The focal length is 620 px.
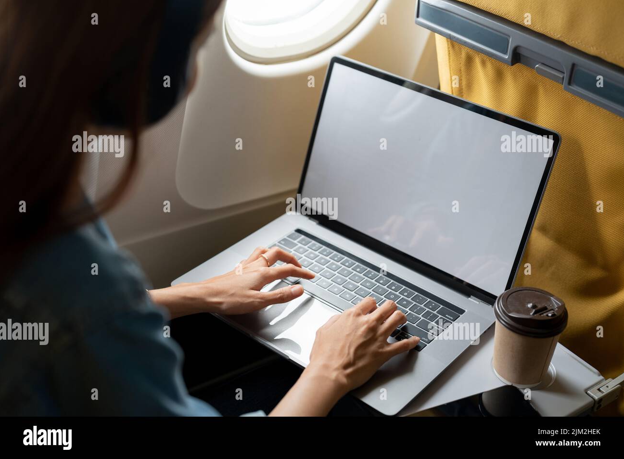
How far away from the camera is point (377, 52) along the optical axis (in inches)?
52.0

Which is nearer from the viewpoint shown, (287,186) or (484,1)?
(484,1)

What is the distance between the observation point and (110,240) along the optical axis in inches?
24.7

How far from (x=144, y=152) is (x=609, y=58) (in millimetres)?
711

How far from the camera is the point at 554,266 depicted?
99 centimetres

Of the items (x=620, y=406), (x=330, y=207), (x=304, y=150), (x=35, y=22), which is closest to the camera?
(x=35, y=22)

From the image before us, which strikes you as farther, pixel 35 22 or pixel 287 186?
pixel 287 186

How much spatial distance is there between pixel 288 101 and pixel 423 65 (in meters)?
0.32

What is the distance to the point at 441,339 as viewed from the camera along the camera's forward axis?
910 mm

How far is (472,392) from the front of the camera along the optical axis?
0.84 meters

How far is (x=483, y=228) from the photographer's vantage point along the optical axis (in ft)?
3.16

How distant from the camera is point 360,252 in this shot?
1.11m

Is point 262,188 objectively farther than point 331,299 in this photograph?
Yes

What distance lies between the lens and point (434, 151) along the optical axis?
1.01 meters

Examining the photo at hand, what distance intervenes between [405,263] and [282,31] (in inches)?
21.7

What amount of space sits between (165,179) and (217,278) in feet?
0.81

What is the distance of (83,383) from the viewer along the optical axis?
1.72 feet

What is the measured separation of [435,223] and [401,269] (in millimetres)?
102

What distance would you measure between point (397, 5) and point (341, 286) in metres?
0.62

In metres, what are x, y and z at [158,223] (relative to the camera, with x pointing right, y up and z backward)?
(-0.30, 0.01, -1.20)

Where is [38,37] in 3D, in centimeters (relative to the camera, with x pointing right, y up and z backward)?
(-21, 15, -48)

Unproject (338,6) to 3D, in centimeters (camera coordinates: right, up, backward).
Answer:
(5, 46, -128)

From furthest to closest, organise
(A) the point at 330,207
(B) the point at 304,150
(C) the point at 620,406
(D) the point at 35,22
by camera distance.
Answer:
(B) the point at 304,150, (A) the point at 330,207, (C) the point at 620,406, (D) the point at 35,22
